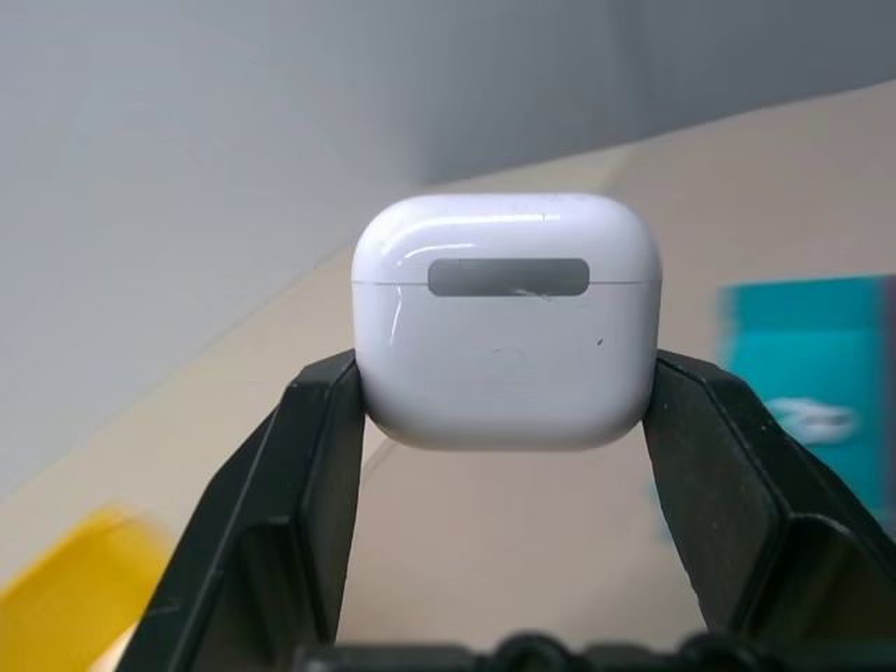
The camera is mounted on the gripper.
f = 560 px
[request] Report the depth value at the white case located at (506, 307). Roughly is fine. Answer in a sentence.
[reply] The distance from the camera to the white case located at (506, 307) is 8 centimeters.
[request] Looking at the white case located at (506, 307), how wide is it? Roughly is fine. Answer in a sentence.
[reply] The white case located at (506, 307) is roughly 5 centimeters across.
